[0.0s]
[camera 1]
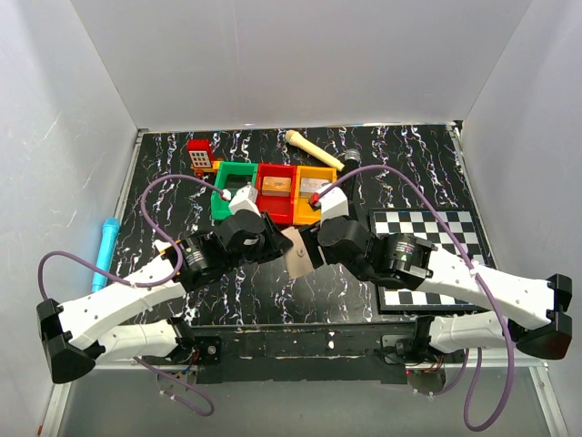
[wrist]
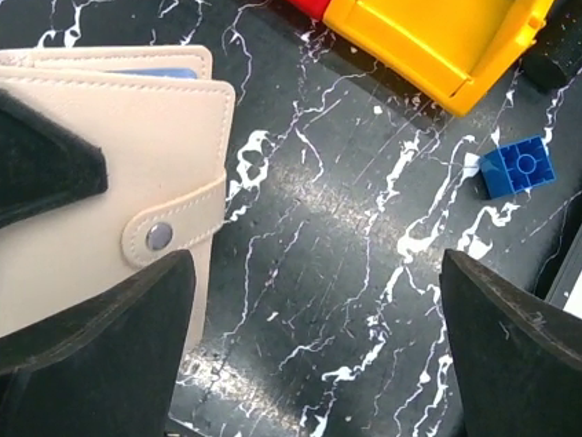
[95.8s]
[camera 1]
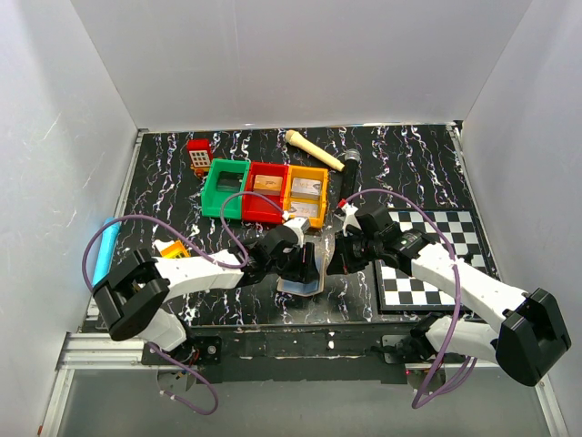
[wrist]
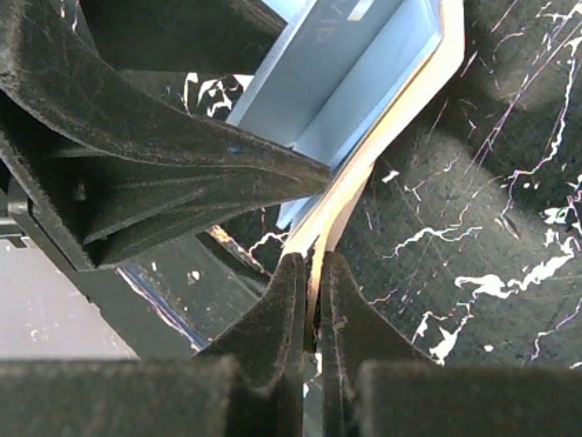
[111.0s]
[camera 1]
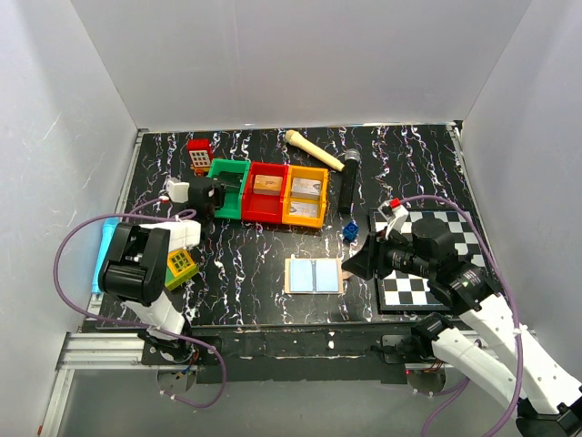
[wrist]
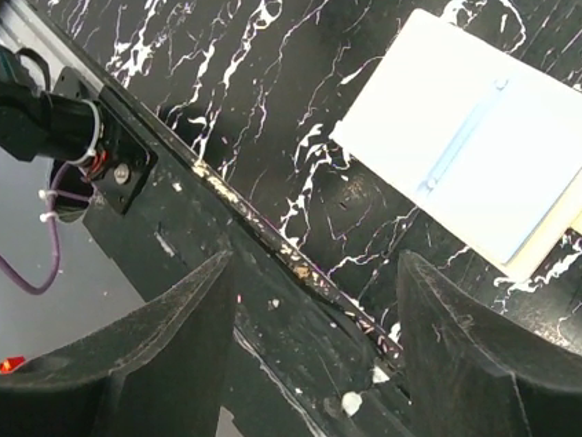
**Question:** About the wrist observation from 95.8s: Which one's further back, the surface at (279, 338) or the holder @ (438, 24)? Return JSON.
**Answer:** {"result": "holder @ (438, 24)"}

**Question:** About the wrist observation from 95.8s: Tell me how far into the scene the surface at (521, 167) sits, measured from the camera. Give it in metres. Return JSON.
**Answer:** {"result_m": 0.203}

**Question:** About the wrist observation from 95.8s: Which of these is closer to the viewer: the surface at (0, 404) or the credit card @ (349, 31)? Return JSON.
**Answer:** {"result": "surface at (0, 404)"}

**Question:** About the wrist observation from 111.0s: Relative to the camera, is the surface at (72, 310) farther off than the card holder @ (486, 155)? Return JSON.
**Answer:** {"result": true}

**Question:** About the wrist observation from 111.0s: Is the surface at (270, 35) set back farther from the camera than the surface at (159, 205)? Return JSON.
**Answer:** {"result": false}

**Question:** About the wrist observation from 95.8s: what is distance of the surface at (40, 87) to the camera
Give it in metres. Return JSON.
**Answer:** {"result_m": 0.088}

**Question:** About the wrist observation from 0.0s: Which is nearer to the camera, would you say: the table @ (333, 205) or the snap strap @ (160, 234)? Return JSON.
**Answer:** {"result": "snap strap"}

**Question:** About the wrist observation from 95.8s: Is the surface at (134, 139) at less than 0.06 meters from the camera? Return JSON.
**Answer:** {"result": false}

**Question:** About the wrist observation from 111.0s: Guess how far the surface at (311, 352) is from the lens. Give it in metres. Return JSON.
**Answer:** {"result_m": 0.384}

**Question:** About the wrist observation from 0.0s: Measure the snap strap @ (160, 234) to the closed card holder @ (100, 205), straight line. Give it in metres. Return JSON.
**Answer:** {"result_m": 0.023}

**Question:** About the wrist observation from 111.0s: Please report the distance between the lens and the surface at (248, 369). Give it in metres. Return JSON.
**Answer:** {"result_m": 0.413}

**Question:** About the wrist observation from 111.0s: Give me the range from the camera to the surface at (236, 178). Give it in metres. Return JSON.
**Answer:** {"result_m": 0.436}

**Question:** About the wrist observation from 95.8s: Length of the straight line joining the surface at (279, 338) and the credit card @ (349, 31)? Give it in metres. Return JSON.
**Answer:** {"result_m": 0.112}

